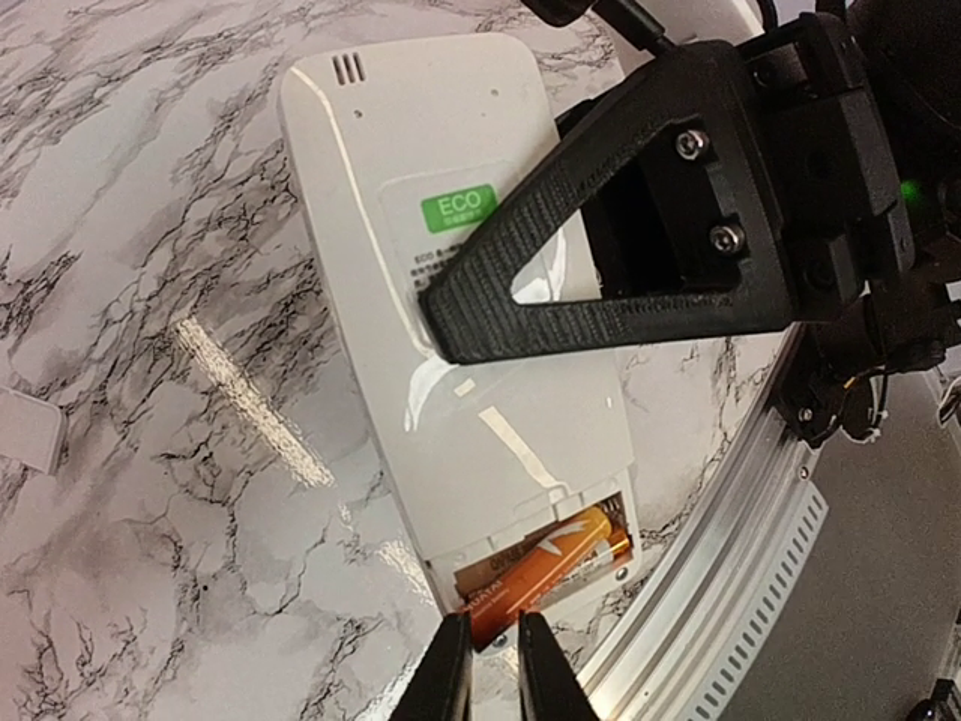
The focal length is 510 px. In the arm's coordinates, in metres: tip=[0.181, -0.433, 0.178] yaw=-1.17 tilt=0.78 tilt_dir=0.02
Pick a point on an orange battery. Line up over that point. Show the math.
Orange battery: at (568, 544)
Going straight down, the gripper lands at: (486, 629)
Error right in the picture ≈ 0.019 m
Error up in the picture ≈ 0.018 m
Picture right, in the arm's axes = (cos(yaw), sin(yaw)) = (cos(-1.17), sin(-1.17)) = (0.390, -0.921)
Picture up, in the arm's axes = (-sin(yaw), cos(yaw)) = (0.921, 0.390)
Move = error right × picture right + error up × picture up = 0.019 × (0.390, -0.921) + 0.018 × (0.921, 0.390) = (0.024, -0.010) m
New position = tip + move = (0.181, -0.433) + (0.024, -0.010) = (0.205, -0.443) m
Distance to move = √(0.024² + (-0.010)²) = 0.026 m
Already lined up (within 0.02 m)? 0.026 ≥ 0.02, so no
